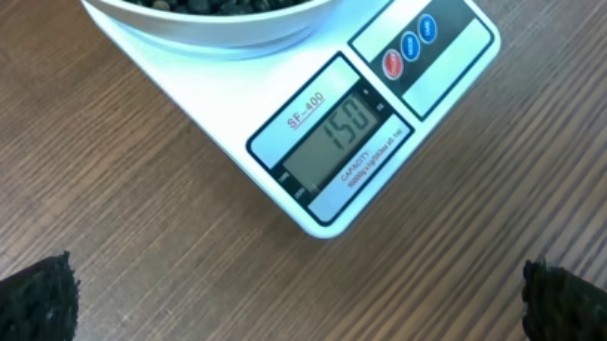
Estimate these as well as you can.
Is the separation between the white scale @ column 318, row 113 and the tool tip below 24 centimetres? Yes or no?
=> yes
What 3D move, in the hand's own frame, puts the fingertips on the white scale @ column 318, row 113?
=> right by 0.4 centimetres; down by 2.9 centimetres; forward by 14.0 centimetres
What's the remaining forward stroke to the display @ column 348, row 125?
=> 14.1 centimetres
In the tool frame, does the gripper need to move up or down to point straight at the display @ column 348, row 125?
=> down
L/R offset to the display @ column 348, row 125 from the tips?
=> right by 1.8 centimetres
